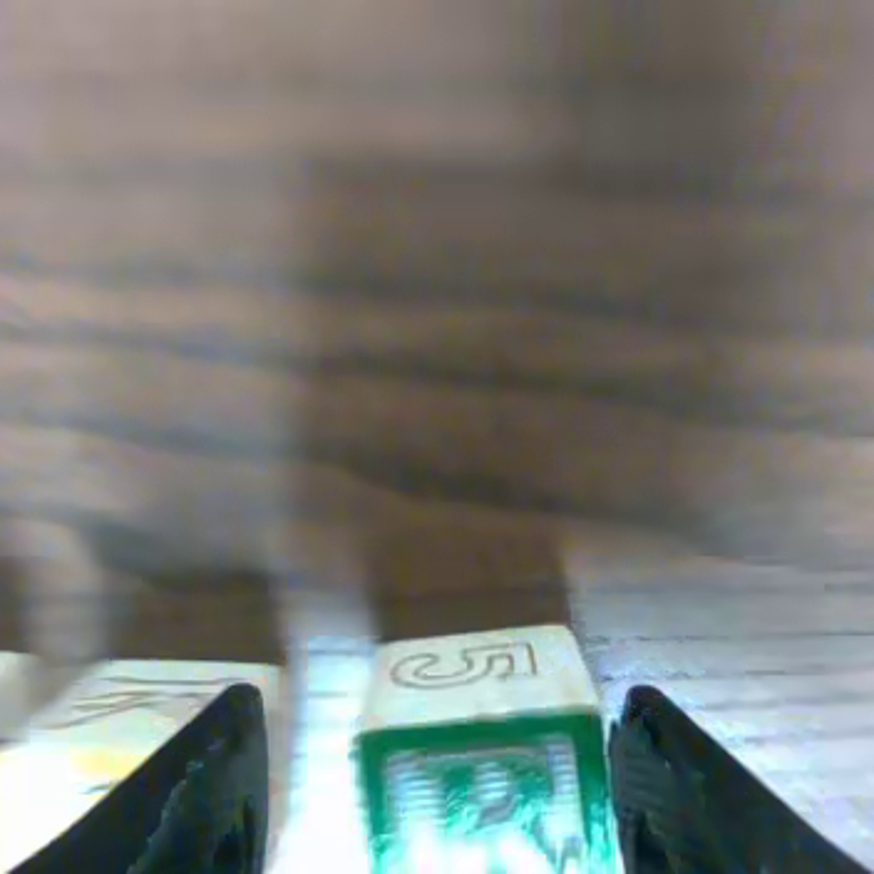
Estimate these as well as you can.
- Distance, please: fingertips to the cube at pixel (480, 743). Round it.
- 1 cm
